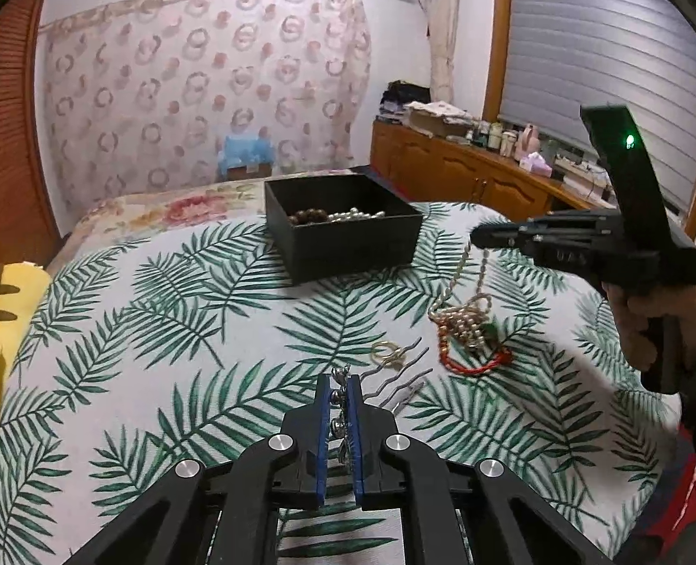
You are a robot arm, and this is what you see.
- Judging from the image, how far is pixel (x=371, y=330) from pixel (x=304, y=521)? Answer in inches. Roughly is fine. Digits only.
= 6
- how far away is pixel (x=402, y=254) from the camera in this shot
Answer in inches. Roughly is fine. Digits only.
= 12
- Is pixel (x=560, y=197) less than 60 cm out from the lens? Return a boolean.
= False
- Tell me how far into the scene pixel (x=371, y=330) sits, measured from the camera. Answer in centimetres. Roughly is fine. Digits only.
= 23
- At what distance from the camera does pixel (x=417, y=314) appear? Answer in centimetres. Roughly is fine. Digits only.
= 25
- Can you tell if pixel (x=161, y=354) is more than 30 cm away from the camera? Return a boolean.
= False
